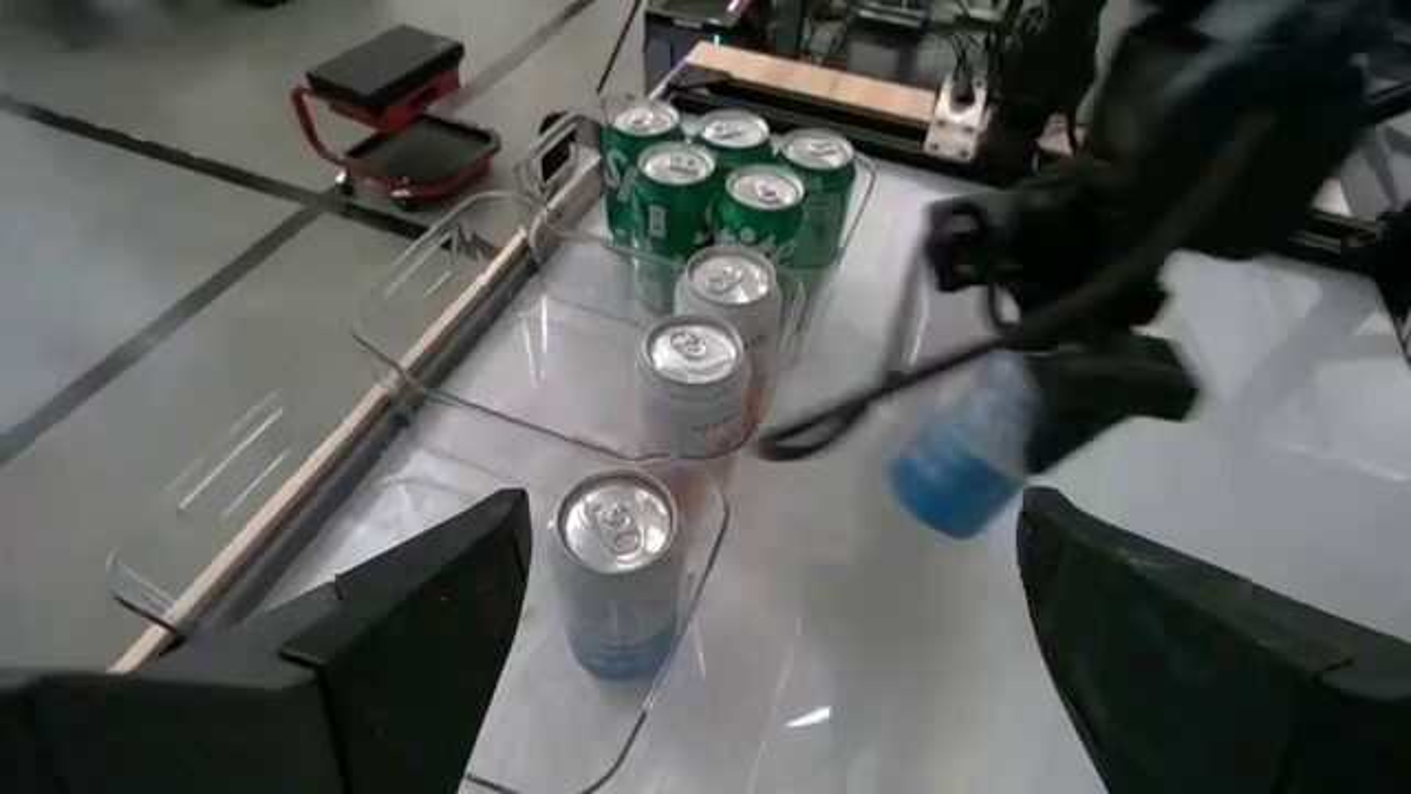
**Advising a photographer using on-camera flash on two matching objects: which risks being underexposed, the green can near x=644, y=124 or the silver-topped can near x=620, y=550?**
the green can

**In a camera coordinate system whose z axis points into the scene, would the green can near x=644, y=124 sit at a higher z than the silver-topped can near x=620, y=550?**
yes

